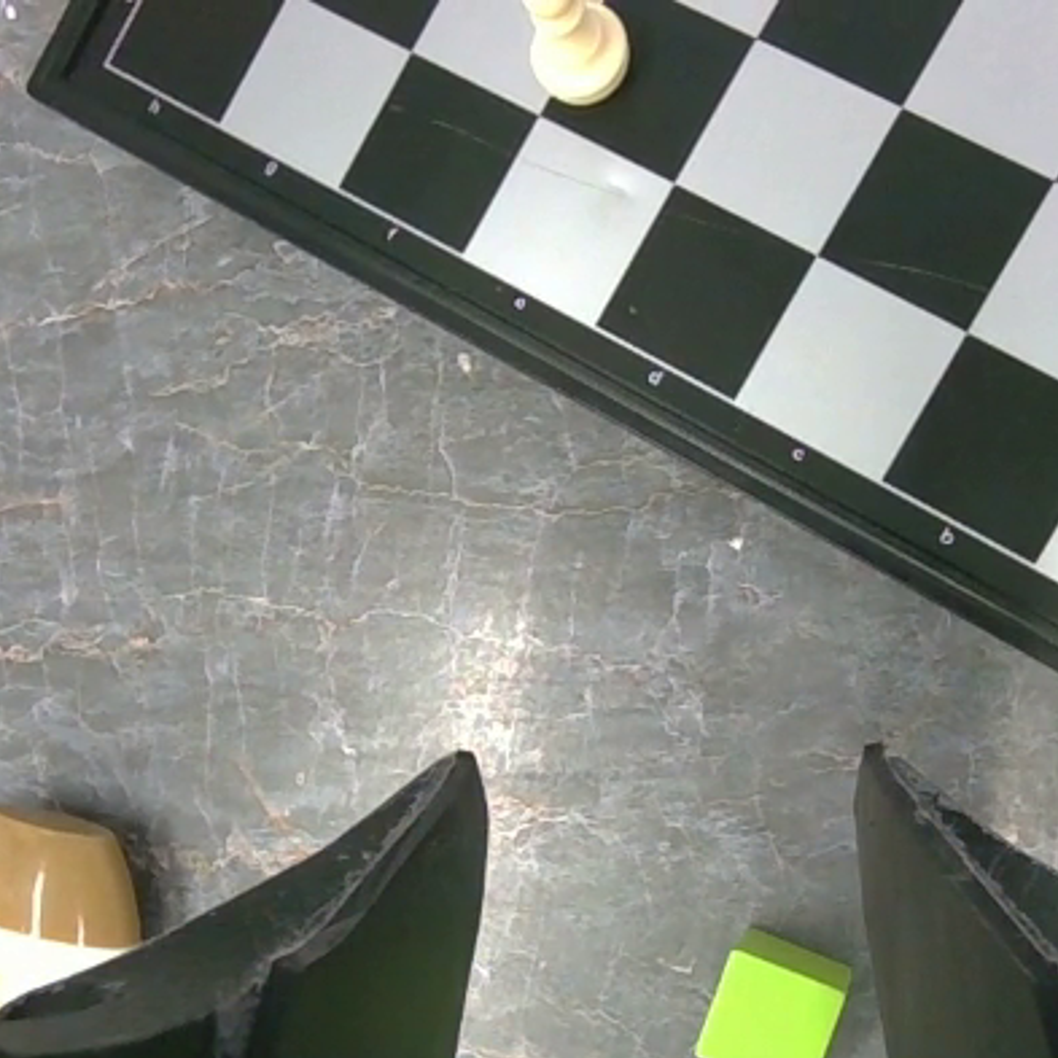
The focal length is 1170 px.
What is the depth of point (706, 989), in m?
0.264
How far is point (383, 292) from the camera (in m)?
0.264
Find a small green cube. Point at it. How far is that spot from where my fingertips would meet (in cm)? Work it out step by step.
Where the fingertips would meet: at (668, 781), depth ~ 15.0 cm
Small green cube: at (776, 1002), depth ~ 23.7 cm
Forward = object depth - fingertip depth = 23.7 - 15.0 = 8.7 cm
Right of the fingertips ~ 2.1 cm
Down from the fingertips ~ 5.5 cm
Distance = sqrt(forward**2 + right**2 + down**2) = sqrt(8.7**2 + 2.1**2 + 5.5**2) = 10.5 cm
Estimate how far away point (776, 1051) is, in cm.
23.6
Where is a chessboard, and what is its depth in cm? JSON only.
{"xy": [1032, 270], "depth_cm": 23.7}
